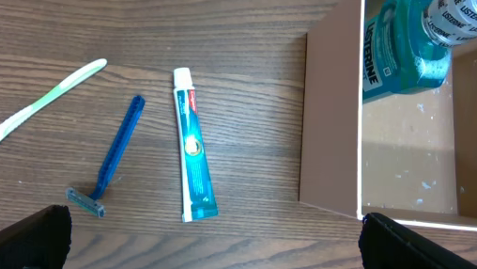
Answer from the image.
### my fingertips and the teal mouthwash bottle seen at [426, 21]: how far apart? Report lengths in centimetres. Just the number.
19.2

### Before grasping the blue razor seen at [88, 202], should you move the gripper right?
no

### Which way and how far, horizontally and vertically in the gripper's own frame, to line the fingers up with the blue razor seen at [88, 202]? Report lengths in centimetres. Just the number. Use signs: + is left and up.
[+11.0, -11.4]

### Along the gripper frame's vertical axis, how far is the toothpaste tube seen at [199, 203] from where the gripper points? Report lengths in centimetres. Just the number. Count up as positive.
-12.7

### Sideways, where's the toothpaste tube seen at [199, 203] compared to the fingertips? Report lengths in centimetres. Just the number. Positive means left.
+1.3

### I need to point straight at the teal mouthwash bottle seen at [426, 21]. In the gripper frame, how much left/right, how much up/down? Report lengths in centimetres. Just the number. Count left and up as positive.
[-13.6, +4.2]

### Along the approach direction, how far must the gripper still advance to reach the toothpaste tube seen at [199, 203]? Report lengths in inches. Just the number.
5.9

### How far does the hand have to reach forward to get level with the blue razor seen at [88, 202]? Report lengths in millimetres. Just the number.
135

